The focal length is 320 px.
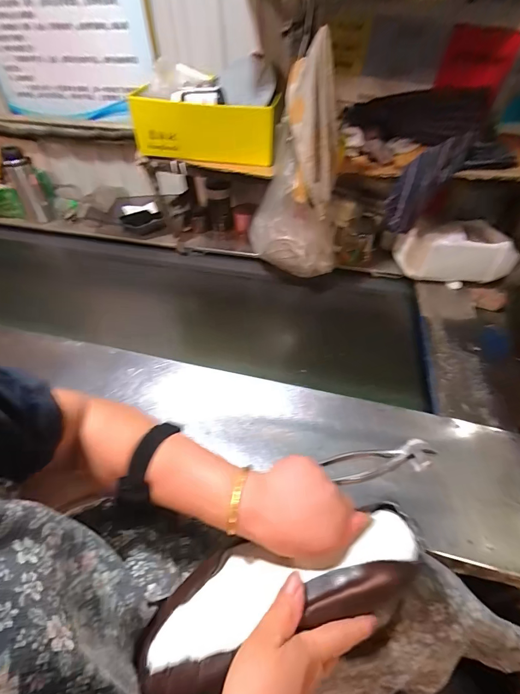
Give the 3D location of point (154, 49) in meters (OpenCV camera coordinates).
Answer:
(-0.296, -0.832, 0.900)

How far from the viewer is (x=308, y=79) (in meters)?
0.59

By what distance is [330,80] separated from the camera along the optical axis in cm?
56.7

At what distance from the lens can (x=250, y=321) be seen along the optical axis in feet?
3.07

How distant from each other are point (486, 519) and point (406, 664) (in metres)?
0.24

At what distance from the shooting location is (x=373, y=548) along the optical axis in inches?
12.01

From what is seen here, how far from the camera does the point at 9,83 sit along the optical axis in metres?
1.02

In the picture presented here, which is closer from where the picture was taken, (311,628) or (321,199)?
(311,628)

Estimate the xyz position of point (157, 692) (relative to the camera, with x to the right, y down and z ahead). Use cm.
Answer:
(-8.3, 28.1, 26.2)

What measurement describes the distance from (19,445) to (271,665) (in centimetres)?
24.6

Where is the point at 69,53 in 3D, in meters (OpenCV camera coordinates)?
(-0.539, -0.831, 0.910)

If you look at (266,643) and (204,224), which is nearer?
(266,643)

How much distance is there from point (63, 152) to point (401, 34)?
1101mm

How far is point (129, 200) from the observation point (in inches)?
45.05

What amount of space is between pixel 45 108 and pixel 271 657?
144.4 centimetres

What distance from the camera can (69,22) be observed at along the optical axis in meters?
0.88

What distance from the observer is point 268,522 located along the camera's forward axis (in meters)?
0.29

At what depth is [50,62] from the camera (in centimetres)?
92.8

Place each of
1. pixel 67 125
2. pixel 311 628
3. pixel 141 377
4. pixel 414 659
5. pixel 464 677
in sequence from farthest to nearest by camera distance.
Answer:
pixel 67 125, pixel 464 677, pixel 141 377, pixel 414 659, pixel 311 628

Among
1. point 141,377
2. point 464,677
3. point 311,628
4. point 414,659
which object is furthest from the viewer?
point 464,677

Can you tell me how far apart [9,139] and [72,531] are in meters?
1.42

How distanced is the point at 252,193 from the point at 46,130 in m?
0.72

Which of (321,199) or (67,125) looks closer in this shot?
(321,199)
